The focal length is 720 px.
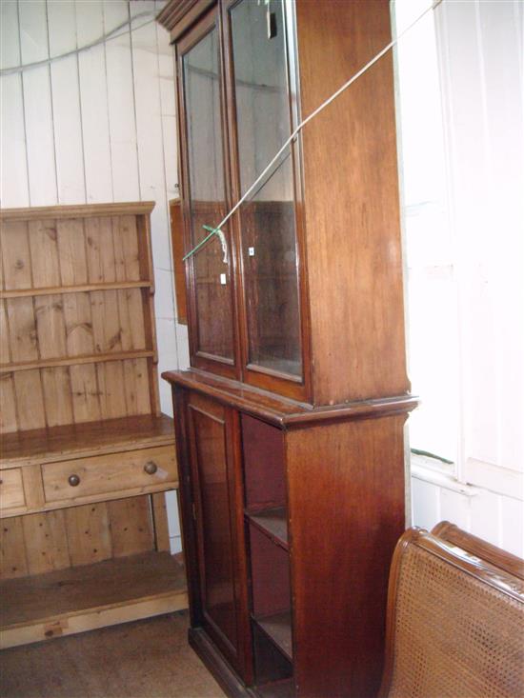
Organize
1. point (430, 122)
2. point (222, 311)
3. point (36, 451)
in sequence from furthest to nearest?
point (36, 451), point (222, 311), point (430, 122)

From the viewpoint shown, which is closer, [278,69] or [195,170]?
[278,69]

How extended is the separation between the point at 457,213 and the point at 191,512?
4.45 ft

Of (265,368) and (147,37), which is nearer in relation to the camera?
(265,368)

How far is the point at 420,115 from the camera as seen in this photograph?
1.79 metres

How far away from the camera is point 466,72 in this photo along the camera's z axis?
156 cm

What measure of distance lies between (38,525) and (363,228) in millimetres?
1968

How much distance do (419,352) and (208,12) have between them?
1.12 metres

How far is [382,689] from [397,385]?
671 mm

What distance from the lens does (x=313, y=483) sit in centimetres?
162

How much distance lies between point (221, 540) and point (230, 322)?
664 millimetres

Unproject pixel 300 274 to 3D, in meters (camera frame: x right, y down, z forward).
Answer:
(0.09, -0.17, 1.60)

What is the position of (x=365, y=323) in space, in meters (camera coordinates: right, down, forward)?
(0.24, -0.06, 1.63)

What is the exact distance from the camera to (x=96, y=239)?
292cm

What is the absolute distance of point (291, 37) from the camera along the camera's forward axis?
156 centimetres

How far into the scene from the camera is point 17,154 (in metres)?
2.78

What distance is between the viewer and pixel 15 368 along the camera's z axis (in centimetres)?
276

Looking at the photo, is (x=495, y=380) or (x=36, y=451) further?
(x=36, y=451)

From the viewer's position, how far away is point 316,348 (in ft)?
5.21

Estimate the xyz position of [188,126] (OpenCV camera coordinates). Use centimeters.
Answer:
(-23, -70, 224)

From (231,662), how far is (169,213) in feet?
5.75

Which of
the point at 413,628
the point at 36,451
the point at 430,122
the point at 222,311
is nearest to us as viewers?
the point at 413,628

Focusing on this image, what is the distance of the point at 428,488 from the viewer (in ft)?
5.93
